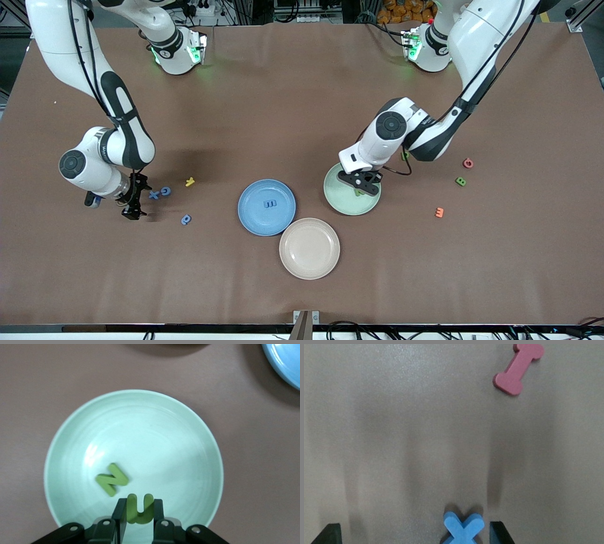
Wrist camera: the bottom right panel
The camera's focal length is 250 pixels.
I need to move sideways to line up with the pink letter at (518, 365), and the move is 6 cm to the right.
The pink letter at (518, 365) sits 14 cm from the camera.
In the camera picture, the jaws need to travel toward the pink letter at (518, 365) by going up.
